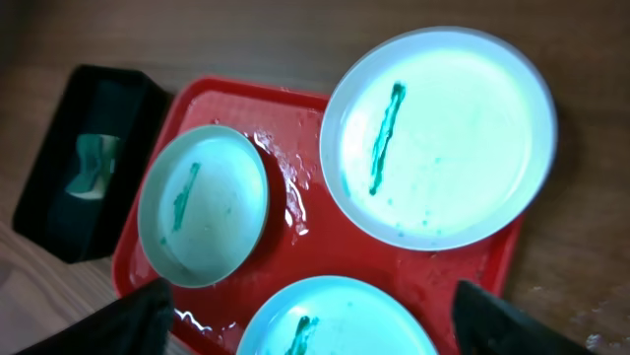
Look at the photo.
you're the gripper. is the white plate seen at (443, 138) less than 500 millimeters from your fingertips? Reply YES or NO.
YES

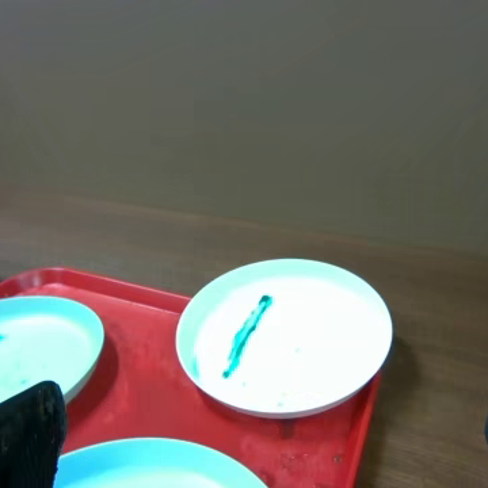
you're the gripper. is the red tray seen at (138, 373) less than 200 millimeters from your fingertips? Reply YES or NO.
NO

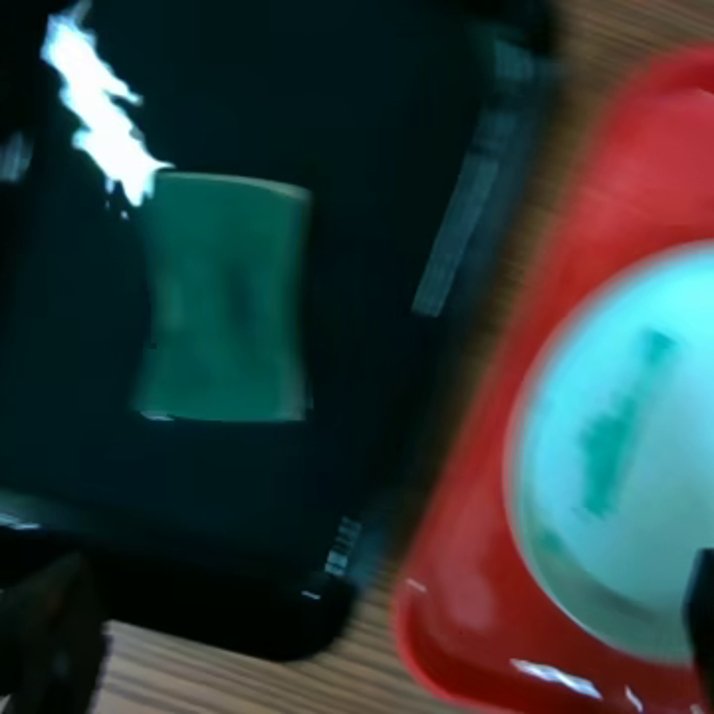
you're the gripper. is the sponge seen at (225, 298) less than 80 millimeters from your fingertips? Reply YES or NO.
NO

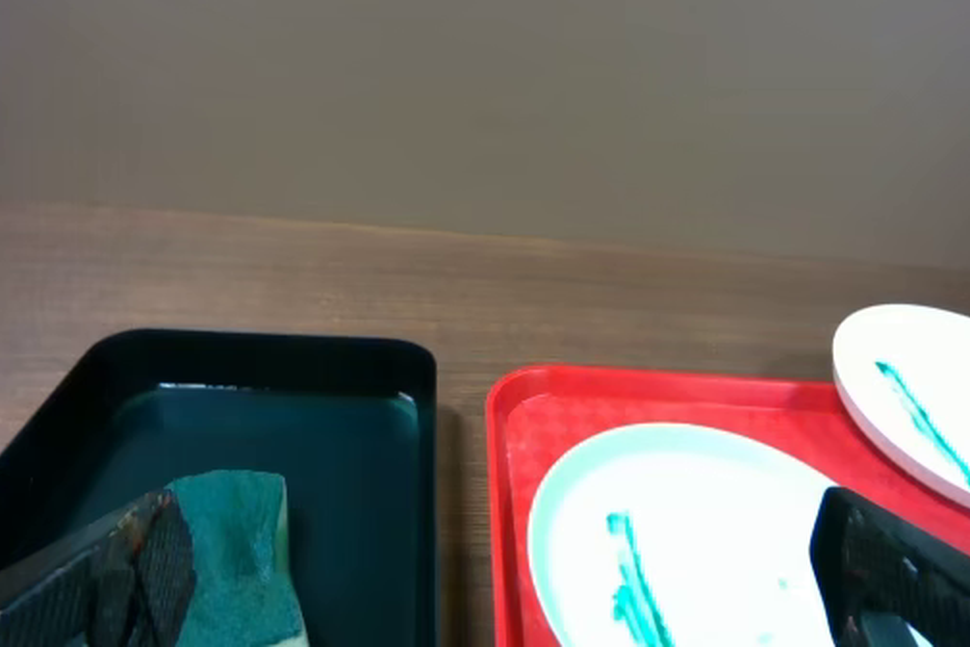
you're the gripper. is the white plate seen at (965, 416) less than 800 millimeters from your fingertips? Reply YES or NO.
YES

